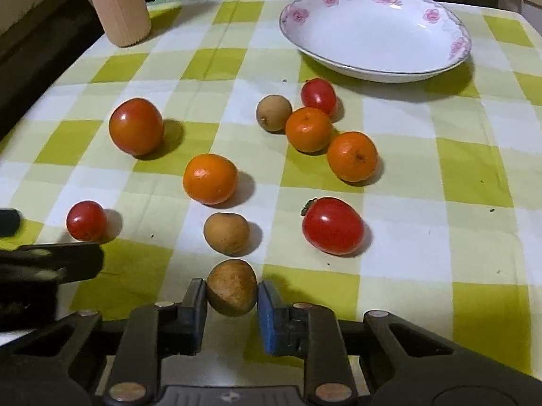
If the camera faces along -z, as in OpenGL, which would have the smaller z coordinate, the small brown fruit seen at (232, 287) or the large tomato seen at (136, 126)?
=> The large tomato
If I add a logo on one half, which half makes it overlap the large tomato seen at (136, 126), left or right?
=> Left
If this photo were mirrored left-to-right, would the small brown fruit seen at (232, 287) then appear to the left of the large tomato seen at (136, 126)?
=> Yes
